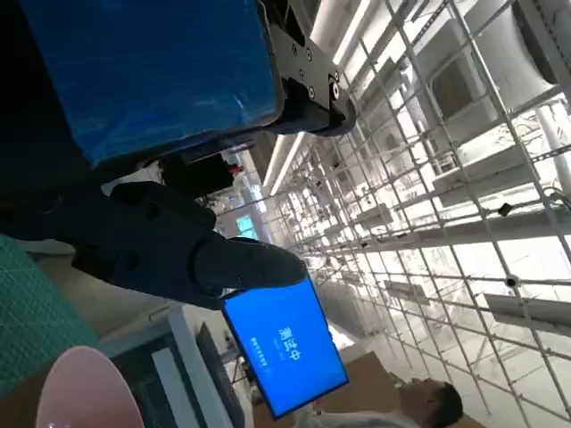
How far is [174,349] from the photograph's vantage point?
1.028m

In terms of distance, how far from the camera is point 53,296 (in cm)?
50.9

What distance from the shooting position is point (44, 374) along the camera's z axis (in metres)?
0.274

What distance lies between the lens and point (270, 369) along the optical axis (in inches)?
48.98

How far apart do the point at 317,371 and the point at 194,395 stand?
1.523 feet

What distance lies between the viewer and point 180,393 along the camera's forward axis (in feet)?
3.319

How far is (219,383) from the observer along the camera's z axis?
1151mm

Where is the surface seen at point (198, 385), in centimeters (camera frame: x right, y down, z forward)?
(-25.3, 50.0, 102.5)

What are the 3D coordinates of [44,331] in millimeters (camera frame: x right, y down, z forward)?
(-315, 151, 454)

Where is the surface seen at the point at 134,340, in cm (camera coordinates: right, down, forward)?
(-43.4, 35.9, 100.6)

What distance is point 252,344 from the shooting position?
1.235 m

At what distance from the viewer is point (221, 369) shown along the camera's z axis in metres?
1.247

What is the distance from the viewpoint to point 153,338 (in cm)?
101.6
